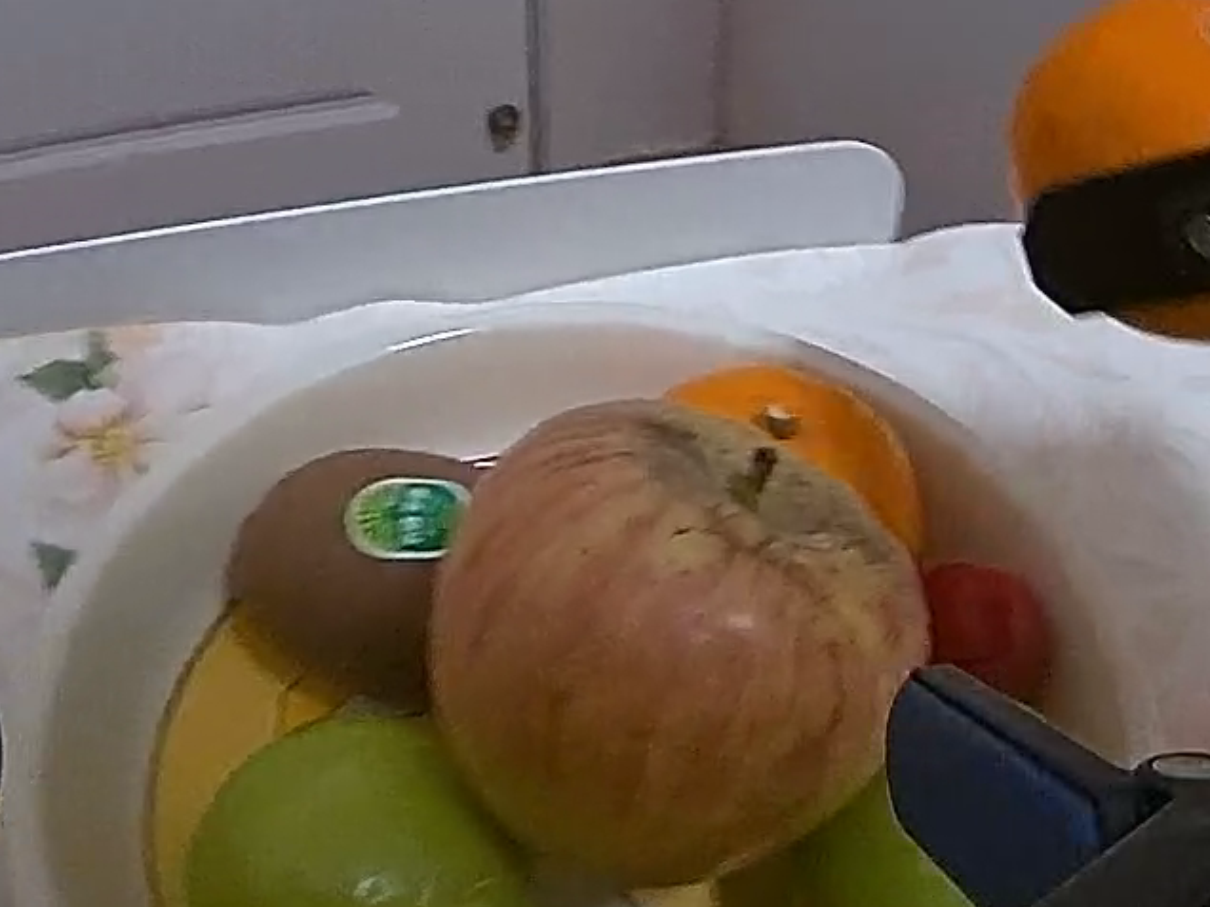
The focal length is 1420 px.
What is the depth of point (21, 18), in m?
1.211
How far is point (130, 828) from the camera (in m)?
0.243
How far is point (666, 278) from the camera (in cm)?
34.6
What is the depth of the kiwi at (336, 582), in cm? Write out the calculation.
Physical span: about 4.3 cm
Opposite edges: (317, 678), (364, 449)
Apparent span = sqrt((364 - 317)^2 + (678 - 449)^2) = 234 px
Depth = focal length * physical span / apparent span = 1420 * 4.3 / 234 = 26.1 cm
